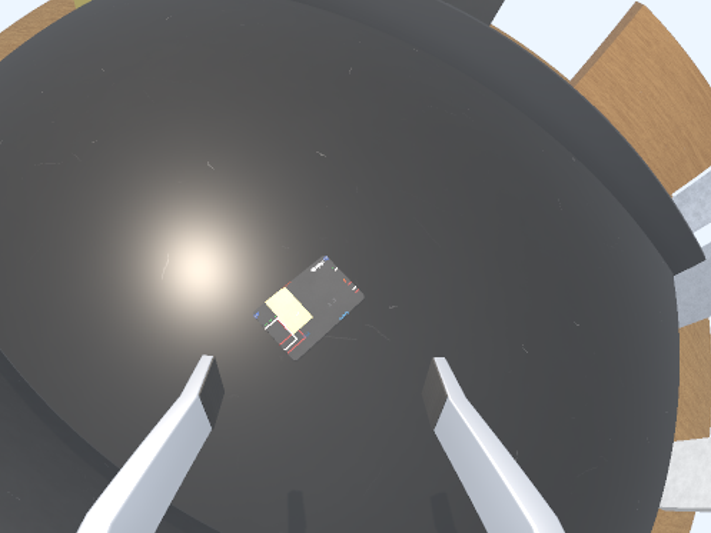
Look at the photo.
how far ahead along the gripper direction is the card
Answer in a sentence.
Only counting the approach direction, the card is forward of the fingertip plane by 5.4 inches.
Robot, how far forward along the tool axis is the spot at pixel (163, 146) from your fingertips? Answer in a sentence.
Measured along the approach axis, the fingertips are short of the spot at pixel (163, 146) by 9.8 inches.
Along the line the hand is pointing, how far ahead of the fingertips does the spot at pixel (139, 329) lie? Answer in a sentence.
Depth-wise, along the approach, the spot at pixel (139, 329) lies in front of the fingers by 3.8 inches.
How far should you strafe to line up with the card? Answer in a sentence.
Laterally, the card lies away from the gripper tips by 0.5 inches to the left.
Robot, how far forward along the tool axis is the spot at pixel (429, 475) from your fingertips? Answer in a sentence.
Depth-wise, along the approach, the spot at pixel (429, 475) lies in front of the fingers by 1.4 inches.
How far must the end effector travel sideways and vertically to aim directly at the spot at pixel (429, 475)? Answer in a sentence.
To center the spot at pixel (429, 475) on the tool axis, the gripper moves 3.8 inches to the right and 6.7 inches down.
